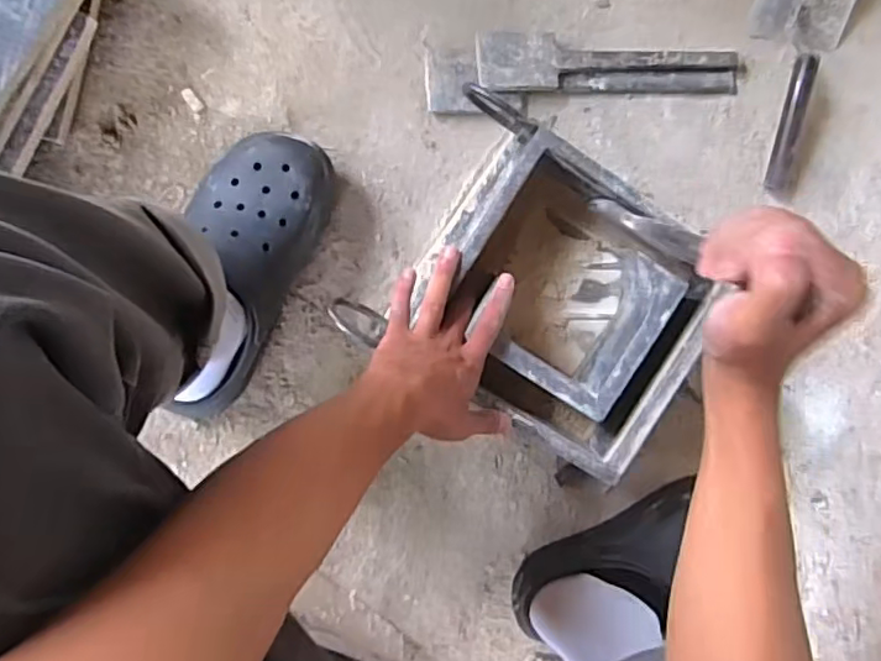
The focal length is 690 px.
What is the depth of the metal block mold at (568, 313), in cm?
64.6
